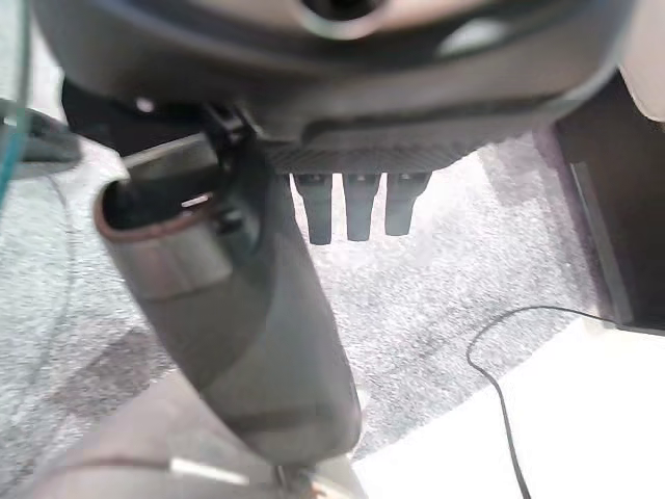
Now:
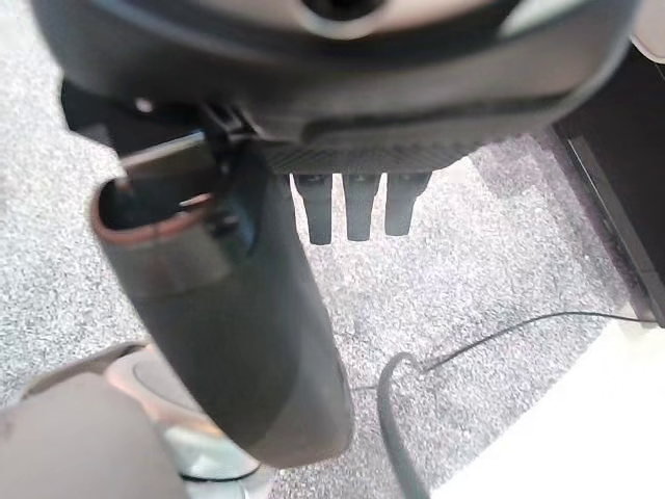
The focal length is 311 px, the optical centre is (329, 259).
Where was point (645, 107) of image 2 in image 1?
[639, 146]
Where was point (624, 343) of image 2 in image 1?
[585, 338]
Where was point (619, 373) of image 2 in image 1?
[576, 361]
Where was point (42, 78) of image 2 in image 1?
hidden
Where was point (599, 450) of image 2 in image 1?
[548, 418]
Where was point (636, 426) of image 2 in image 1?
[582, 405]
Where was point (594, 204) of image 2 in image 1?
[583, 220]
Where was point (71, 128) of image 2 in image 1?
on the gripper
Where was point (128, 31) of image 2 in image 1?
on the gripper
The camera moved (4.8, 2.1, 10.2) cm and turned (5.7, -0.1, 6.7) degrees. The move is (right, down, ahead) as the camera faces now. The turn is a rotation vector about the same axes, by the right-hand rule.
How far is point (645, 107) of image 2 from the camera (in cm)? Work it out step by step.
Match in image 1: (639, 146)
Lens distortion: too large to triangulate
Depth: about 45.6 cm
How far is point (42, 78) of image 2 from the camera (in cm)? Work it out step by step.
Match in image 1: hidden, so can't triangulate
Depth: about 46.3 cm
